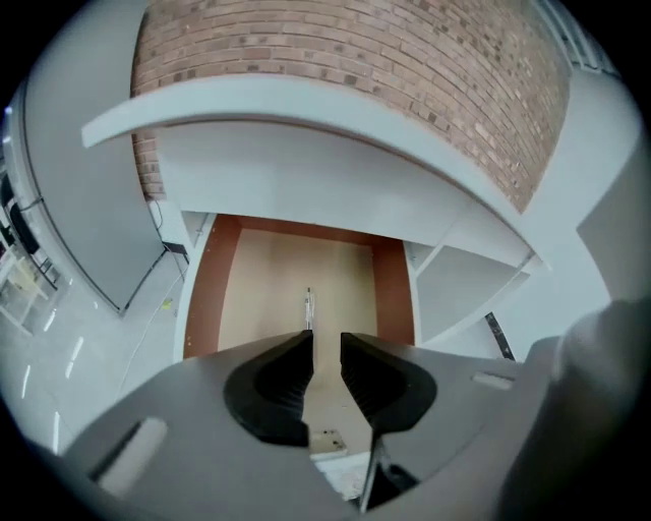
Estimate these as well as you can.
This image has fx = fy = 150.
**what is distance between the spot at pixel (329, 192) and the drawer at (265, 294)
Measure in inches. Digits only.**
7.8

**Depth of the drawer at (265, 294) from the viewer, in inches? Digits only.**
9.6

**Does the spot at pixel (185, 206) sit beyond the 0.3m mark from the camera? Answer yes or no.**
No.

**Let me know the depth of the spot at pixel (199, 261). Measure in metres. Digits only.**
0.148

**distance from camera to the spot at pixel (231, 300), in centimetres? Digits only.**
22.6

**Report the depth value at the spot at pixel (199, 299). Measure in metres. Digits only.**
0.152

